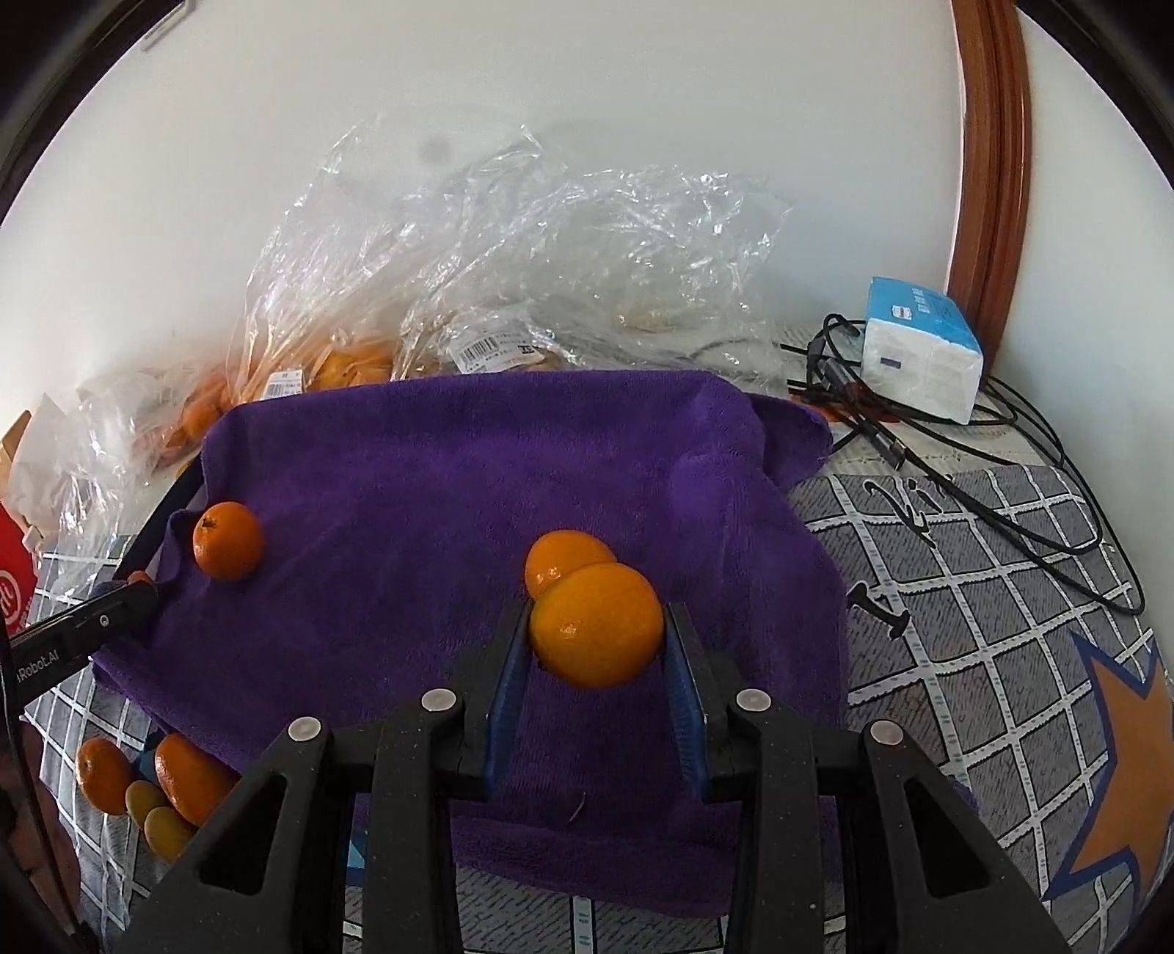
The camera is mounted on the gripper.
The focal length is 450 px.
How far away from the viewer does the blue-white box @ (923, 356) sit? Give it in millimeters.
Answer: around 227 mm
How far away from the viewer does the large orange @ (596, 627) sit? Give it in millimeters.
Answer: around 101 mm
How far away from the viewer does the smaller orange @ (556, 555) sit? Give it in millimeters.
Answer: around 151 mm
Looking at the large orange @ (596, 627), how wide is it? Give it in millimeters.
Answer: around 32 mm
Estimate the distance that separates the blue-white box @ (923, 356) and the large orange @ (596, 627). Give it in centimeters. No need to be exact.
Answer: around 28 cm
